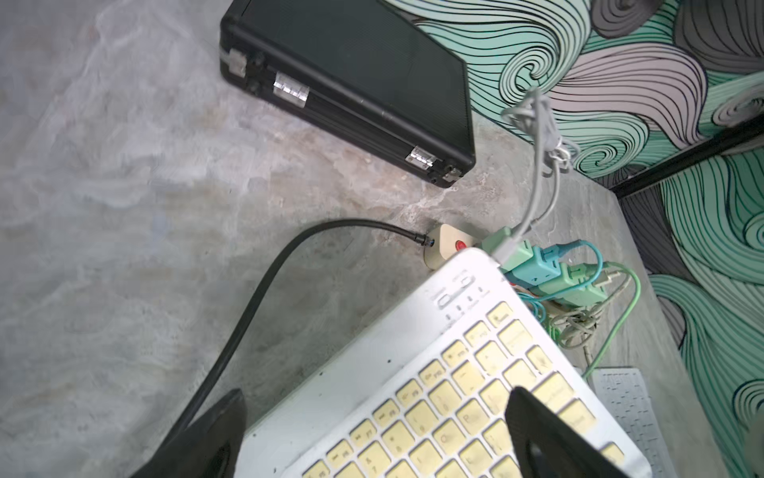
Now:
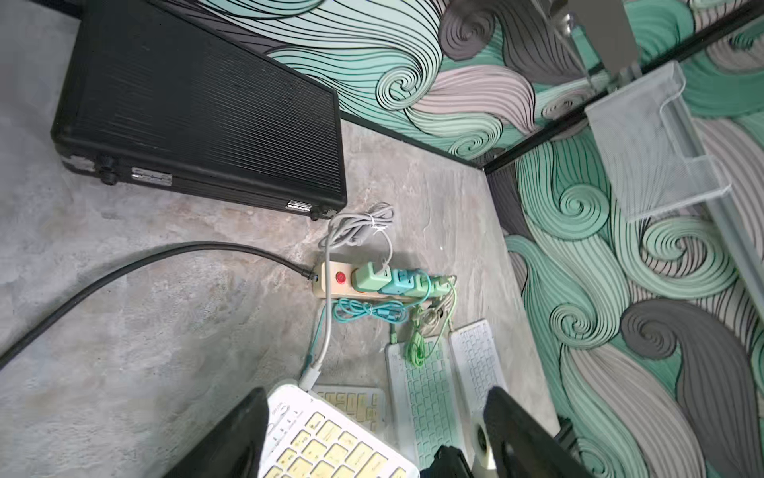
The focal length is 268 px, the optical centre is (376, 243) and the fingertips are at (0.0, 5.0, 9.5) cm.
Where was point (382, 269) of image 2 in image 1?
[519, 239]
